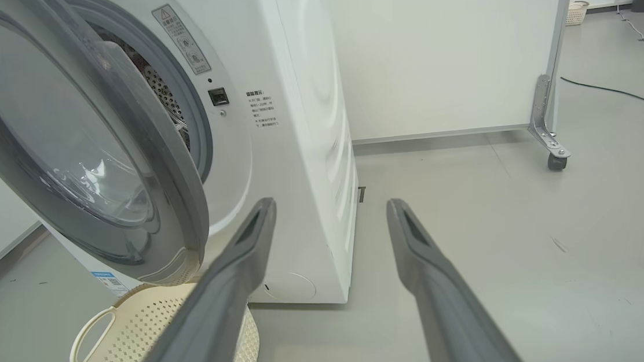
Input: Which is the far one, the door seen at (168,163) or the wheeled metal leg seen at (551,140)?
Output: The wheeled metal leg is deeper.
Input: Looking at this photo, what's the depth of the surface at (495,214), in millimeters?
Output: It's about 692 millimeters away.
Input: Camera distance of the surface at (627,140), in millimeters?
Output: Approximately 810 millimeters.
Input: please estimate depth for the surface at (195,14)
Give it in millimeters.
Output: Close to 278 millimeters.
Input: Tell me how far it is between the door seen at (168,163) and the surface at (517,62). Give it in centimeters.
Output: roughly 89.5 centimeters
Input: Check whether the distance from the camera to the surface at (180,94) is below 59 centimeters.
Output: Yes
